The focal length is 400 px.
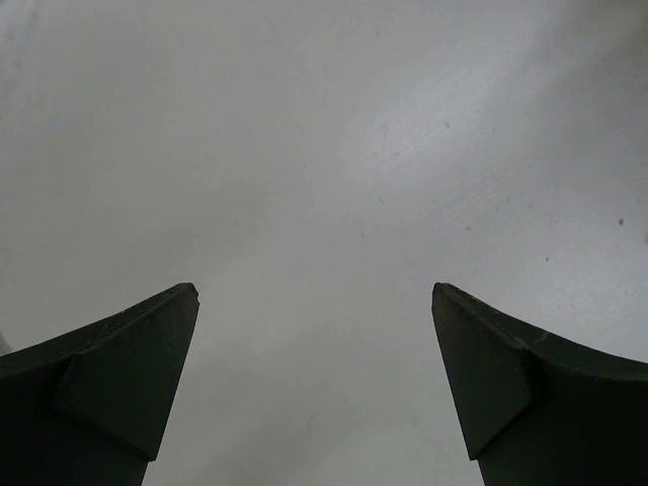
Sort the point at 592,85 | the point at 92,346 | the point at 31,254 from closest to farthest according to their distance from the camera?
the point at 92,346, the point at 592,85, the point at 31,254

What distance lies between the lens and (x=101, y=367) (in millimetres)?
90

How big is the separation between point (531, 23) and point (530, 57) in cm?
3.0

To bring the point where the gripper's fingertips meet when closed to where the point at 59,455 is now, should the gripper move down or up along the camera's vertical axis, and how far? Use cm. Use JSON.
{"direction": "down", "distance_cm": 2.4}

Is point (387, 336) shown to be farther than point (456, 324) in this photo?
Yes

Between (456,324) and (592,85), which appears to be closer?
(456,324)

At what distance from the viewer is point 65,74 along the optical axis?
1.230ft

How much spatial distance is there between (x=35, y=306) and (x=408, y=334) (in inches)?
14.05

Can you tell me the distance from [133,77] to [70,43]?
7.1 cm

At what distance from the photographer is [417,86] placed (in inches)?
13.98

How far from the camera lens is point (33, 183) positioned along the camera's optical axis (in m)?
0.378

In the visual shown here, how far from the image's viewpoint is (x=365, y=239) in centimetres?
36.0

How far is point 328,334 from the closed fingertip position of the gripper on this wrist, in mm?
222

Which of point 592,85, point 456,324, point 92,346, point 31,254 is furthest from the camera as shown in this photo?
point 31,254

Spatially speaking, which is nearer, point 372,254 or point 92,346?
point 92,346

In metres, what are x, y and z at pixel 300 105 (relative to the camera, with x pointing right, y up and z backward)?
(-0.024, 0.131, -0.362)

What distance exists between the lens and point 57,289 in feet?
1.240

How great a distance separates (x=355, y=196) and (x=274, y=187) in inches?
2.94

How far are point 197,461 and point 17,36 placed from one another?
44.0cm

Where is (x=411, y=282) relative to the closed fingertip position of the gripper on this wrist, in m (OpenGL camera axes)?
(0.082, -0.015, -0.208)

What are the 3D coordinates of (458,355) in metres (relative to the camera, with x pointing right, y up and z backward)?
(0.040, -0.033, -0.122)

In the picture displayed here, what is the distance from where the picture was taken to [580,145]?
347mm

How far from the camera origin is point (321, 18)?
35.9 centimetres

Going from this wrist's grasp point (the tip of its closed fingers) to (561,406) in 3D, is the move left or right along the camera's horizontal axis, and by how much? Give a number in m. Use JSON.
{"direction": "right", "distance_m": 0.046}

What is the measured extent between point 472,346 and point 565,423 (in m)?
0.043

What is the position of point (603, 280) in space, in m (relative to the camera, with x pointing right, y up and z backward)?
(0.245, -0.029, -0.347)

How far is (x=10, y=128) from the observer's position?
1.243 ft
